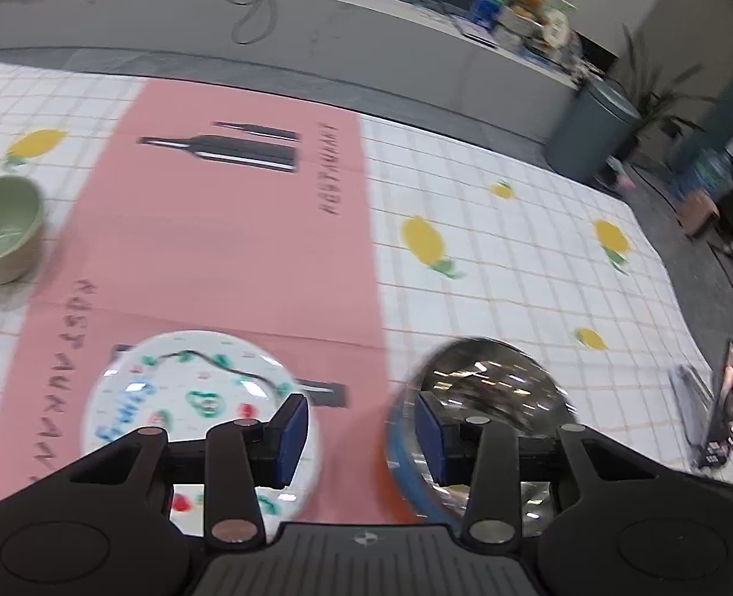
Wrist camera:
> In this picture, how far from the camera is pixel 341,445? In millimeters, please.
It's 289 mm away.
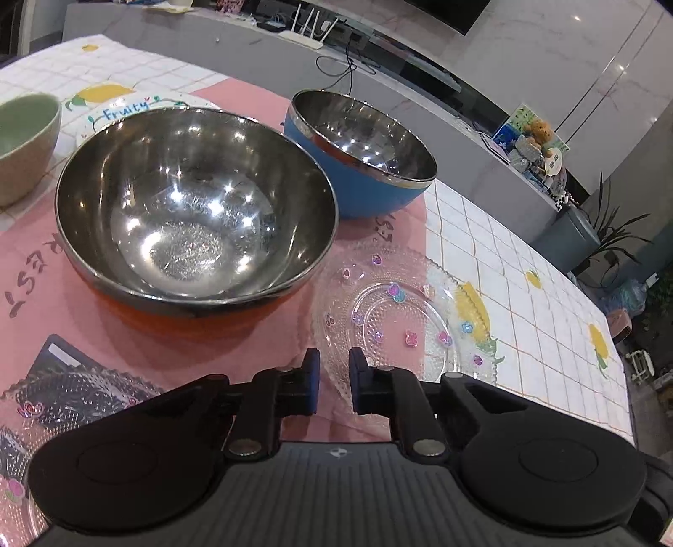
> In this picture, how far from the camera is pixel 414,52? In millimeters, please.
It's 1144 mm away.
